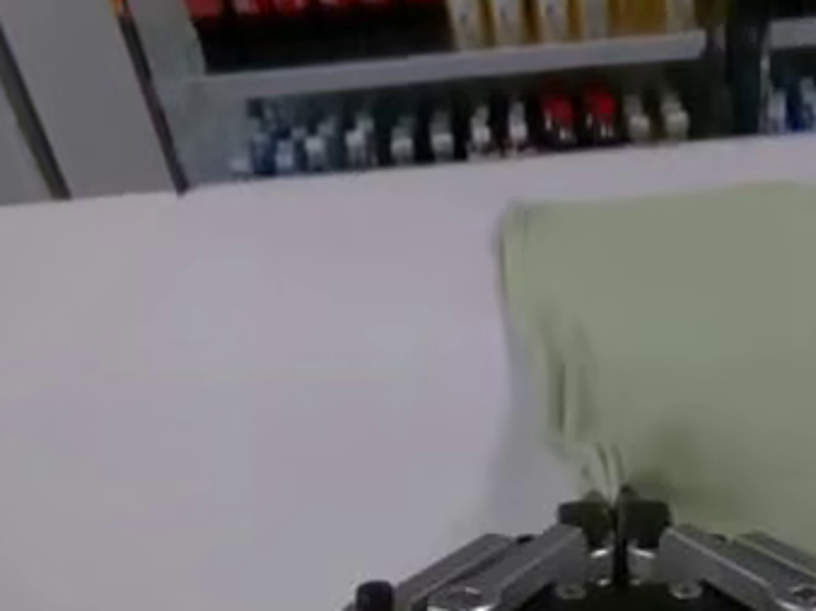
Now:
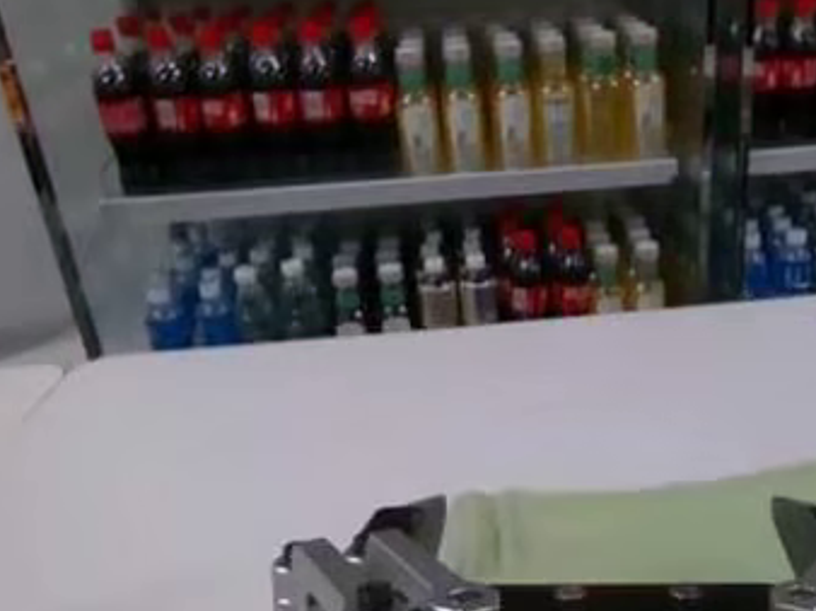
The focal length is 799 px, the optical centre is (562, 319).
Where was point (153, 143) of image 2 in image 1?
[231, 26]
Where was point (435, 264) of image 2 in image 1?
[483, 134]
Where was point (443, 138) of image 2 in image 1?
[486, 16]
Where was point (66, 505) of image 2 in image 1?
[189, 277]
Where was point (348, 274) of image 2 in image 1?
[405, 144]
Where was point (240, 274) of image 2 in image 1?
[310, 145]
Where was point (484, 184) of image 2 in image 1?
[525, 59]
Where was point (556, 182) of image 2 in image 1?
[592, 56]
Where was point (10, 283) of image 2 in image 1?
[112, 163]
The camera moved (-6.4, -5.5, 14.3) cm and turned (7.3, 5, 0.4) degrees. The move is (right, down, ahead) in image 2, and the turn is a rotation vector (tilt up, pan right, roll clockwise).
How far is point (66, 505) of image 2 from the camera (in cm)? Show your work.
In image 1: (189, 277)
Lens distortion: small
Without the rotation = (189, 277) rotated by (-7.3, -5, -0.4) degrees = (100, 382)
Disparity in y = 382 - 505 = -123 px
Pixels from centre = 382 - 319 = 63 px
Depth = (focal length · move down - pixels from centre · move ahead) / disparity = (799 · (-5.5) - 63 · 14.3) / (-123) = (-4394.5 - 900.9) / (-123) = -5295.4 / (-123) = 43.1 cm
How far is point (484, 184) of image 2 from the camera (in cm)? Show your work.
In image 1: (525, 59)
Lens distortion: small
Without the rotation = (525, 59) rotated by (-7.3, -5, -0.4) degrees = (455, 167)
Disparity in x = 455 - 484 = -29 px
Pixels from centre = 455 - 562 = -107 px
Depth = (focal length · move right - pixels from centre · move ahead) / disparity = (799 · (-6.4) - (-107) · 14.3) / (-29) = (-5113.6 - (-1530.1)) / (-29) = -3583.5 / (-29) = 123.6 cm
